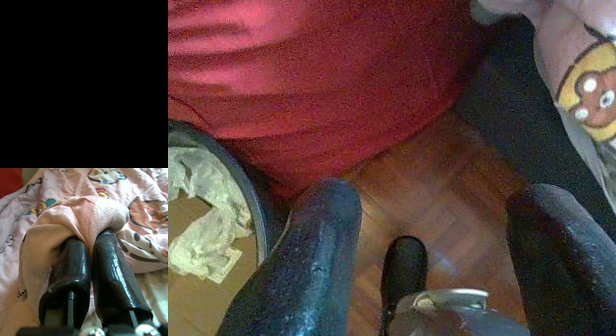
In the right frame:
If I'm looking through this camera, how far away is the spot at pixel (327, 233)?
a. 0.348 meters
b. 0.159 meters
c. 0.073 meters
c. 0.073 meters

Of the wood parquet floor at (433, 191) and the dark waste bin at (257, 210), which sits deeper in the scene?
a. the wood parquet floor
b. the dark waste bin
a. the wood parquet floor

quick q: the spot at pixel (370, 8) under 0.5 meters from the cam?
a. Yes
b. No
a. Yes

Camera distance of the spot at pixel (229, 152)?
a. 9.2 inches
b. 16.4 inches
b. 16.4 inches

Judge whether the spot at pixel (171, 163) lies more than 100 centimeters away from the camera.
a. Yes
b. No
b. No

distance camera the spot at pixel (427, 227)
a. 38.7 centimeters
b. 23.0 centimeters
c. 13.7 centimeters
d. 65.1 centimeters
d. 65.1 centimeters

